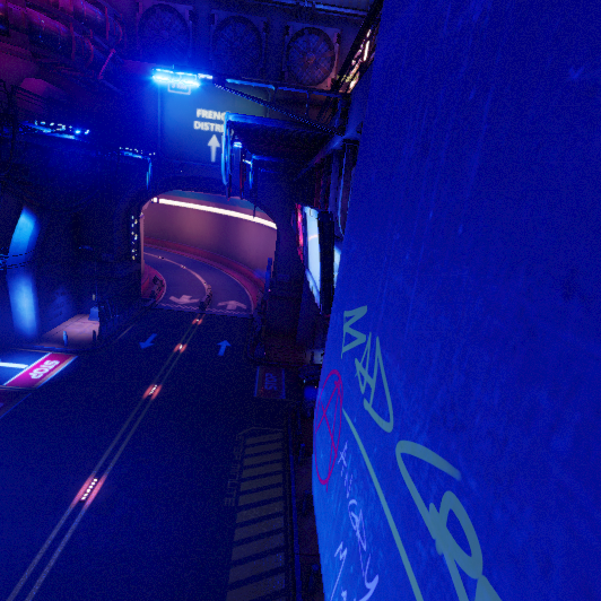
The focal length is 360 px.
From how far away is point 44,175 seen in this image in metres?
19.5

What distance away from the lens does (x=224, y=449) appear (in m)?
16.4

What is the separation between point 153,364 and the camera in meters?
23.3

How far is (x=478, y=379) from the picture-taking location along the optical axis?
61.0 inches

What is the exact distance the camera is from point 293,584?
10.8 meters

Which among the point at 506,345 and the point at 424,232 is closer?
the point at 506,345

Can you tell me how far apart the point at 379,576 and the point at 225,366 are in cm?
2304

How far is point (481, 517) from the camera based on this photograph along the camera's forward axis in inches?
54.8

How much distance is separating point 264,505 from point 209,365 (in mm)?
12255

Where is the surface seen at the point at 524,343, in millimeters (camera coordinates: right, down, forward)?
(794, 161, 1316)

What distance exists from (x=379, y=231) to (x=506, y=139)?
5.58ft

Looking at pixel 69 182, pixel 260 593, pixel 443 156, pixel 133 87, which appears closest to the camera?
pixel 443 156

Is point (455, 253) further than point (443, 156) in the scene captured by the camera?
No

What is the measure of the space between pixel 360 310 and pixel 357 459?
54.1 inches

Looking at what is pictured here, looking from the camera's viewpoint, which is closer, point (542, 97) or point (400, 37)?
point (542, 97)

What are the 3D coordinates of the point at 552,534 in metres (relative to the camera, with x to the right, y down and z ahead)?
(0.76, 0.71, 1.07)

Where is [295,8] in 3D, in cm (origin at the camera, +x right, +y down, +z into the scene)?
(-46, -2039, 2700)

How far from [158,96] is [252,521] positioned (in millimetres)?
26858

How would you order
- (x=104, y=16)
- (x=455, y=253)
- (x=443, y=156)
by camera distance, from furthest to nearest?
(x=104, y=16), (x=443, y=156), (x=455, y=253)

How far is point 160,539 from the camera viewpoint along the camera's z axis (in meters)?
11.5

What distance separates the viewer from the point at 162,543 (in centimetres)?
1139

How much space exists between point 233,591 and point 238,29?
33.6 meters

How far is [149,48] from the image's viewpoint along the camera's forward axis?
91.0 ft
